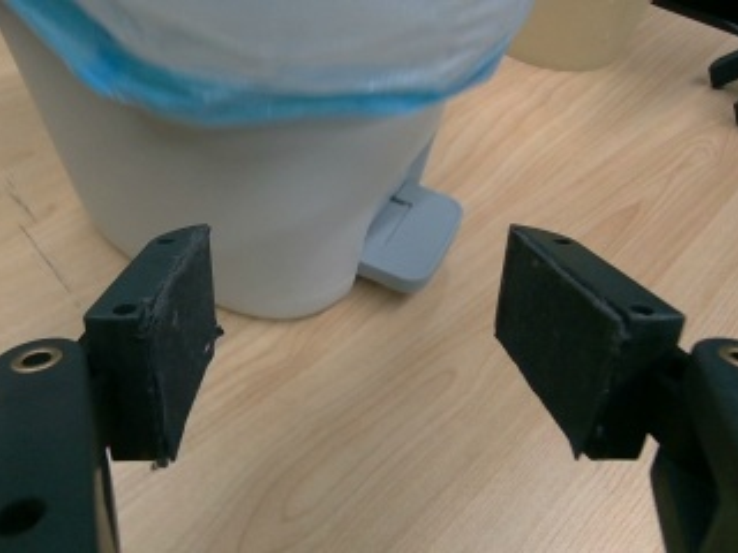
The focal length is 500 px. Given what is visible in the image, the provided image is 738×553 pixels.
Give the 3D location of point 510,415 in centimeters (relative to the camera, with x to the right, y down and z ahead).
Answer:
(6.5, 6.5, 24.0)

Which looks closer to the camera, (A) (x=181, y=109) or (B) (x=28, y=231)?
(A) (x=181, y=109)

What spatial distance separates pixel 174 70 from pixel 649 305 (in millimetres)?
114

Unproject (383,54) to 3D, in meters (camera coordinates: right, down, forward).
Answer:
(0.004, -0.057, 0.128)

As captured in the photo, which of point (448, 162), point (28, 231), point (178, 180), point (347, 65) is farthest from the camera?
point (448, 162)

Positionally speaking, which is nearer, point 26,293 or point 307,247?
point 307,247

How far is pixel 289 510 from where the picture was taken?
0.654 feet

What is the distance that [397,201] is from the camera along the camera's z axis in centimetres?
27.6

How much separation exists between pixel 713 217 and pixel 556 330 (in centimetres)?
32.7

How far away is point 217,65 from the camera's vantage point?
119 mm

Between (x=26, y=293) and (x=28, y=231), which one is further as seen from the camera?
(x=28, y=231)

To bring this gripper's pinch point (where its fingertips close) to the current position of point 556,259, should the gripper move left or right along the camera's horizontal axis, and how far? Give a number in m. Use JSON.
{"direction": "right", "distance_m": 0.035}

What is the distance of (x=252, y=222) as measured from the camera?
0.641 ft

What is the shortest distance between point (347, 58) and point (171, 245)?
65 mm

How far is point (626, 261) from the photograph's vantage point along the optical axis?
31.4 centimetres

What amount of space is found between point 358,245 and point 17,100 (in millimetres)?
295

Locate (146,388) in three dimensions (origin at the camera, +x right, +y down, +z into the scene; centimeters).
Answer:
(-3.4, 1.7, 7.4)

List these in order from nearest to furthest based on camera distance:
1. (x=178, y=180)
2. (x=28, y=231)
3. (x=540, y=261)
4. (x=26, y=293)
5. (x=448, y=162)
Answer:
(x=540, y=261) < (x=178, y=180) < (x=26, y=293) < (x=28, y=231) < (x=448, y=162)

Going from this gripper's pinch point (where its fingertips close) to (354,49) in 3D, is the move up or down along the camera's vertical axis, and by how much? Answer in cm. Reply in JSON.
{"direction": "up", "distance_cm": 5.8}

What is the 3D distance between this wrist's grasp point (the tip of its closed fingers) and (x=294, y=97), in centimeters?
5.5

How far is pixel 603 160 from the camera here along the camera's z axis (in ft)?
1.245

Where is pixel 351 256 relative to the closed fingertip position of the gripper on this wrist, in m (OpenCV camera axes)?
(-0.008, -0.011, 0.124)

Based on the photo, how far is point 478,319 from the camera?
0.272 m

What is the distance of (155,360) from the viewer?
0.243 ft

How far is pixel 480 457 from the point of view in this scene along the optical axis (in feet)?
0.738

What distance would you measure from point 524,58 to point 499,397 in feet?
1.115
